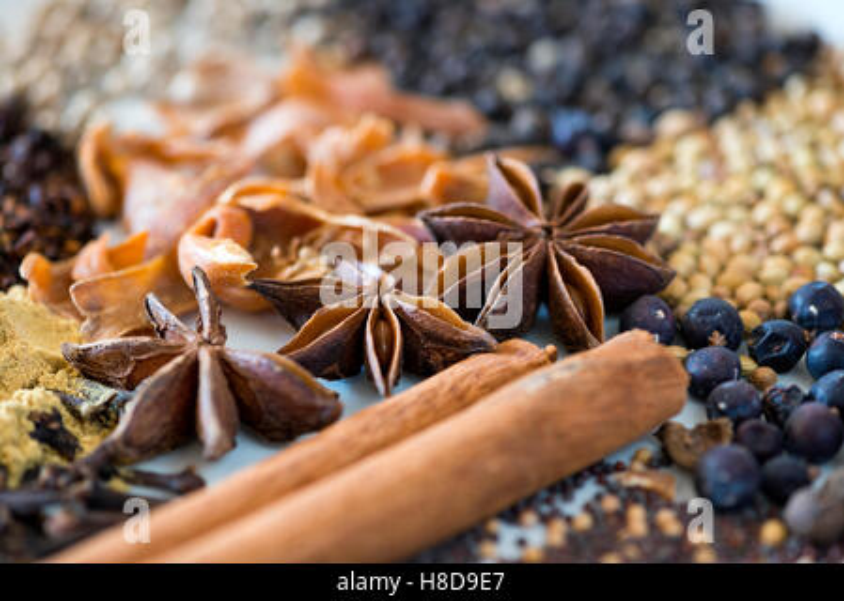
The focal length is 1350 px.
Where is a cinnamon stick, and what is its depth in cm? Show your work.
Position in the image: (465, 464)
Endpoints: (153, 558), (683, 370)
Apparent span = √((683 − 153)² + (558 − 370)²) = 562 px
Actual span ≈ 5.3 cm
Distance = focal length × actual span / apparent span = 1350 × 5.3 / 562 = 12.7 cm
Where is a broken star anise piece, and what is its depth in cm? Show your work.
Position in the image: (200, 385)
Endpoints: (64, 355), (339, 404)
Apparent span = √((339 − 64)² + (404 − 355)²) = 279 px
Actual span ≈ 2.8 cm
Distance = focal length × actual span / apparent span = 1350 × 2.8 / 279 = 13.5 cm
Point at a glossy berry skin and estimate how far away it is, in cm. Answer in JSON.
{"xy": [728, 476], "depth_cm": 12.8}
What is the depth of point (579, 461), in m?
0.13
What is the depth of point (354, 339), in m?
0.14
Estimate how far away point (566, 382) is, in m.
0.13
